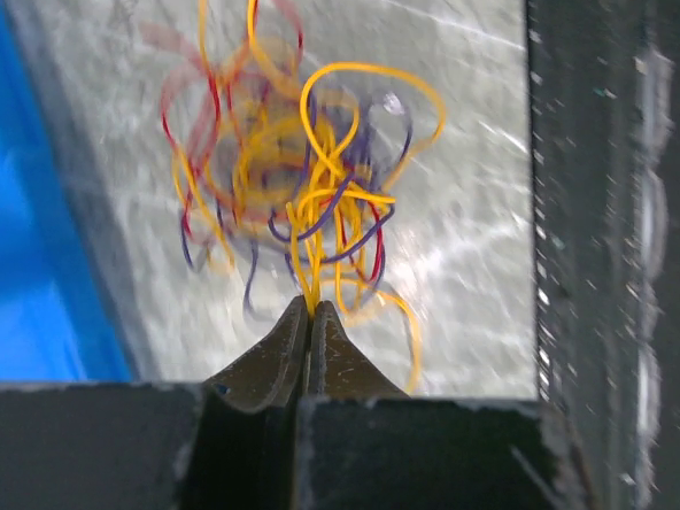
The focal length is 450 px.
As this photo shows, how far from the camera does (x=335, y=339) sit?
10.6cm

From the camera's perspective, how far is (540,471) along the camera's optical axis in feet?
0.100

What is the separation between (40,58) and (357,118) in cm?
15.7

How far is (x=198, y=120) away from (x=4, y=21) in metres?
0.087

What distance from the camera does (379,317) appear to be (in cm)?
25.5

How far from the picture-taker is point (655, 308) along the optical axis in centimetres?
26.7

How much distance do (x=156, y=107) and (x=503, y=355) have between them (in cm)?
23.6

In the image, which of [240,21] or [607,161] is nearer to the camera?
[240,21]

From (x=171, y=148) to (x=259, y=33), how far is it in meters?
0.072

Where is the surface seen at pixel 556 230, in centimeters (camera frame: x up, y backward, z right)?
(1.4, -25.5, 12.3)

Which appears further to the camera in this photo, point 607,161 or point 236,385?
point 607,161

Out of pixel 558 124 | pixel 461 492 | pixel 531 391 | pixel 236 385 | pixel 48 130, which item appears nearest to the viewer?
pixel 461 492

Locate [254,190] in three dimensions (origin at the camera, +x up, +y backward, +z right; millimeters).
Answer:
(34, -235, -45)

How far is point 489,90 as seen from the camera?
238 millimetres

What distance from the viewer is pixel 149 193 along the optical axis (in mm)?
230

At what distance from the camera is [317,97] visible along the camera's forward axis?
0.229 meters

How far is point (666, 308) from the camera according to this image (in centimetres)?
26.8

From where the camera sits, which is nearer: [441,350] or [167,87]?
[167,87]

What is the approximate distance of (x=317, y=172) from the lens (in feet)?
0.715

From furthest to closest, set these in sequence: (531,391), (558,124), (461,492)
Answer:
(531,391)
(558,124)
(461,492)

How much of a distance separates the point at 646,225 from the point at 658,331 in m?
0.066

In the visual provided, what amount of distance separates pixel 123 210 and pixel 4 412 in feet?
0.717

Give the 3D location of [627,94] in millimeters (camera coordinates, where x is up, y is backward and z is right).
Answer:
(87, -244, 156)
